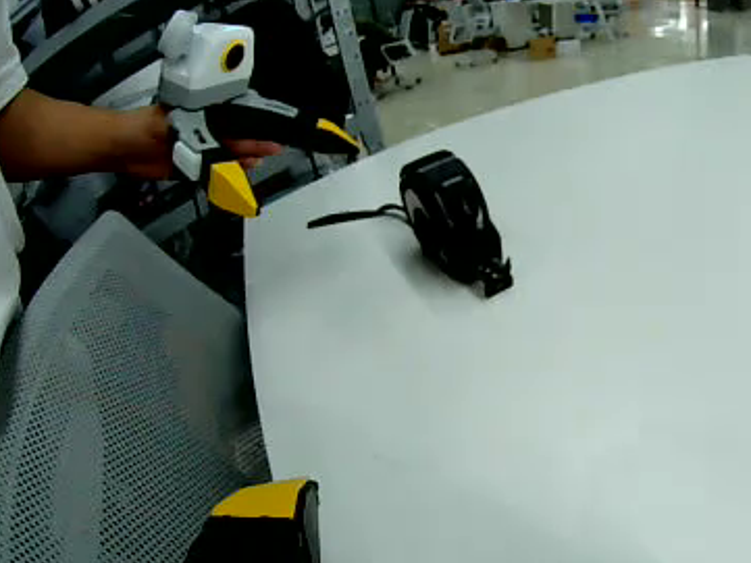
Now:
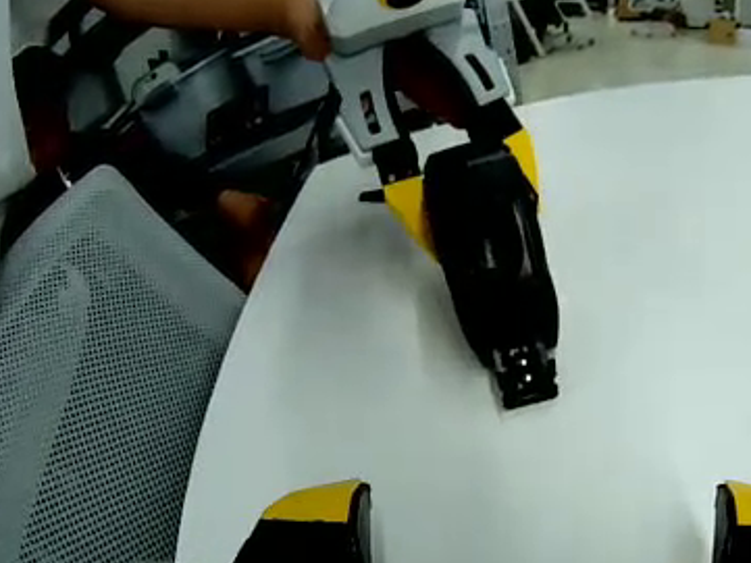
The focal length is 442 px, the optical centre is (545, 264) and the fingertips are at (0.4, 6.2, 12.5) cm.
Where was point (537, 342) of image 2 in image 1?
[493, 258]
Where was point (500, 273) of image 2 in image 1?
[460, 228]
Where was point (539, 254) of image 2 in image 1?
[486, 214]
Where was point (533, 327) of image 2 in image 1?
[489, 253]
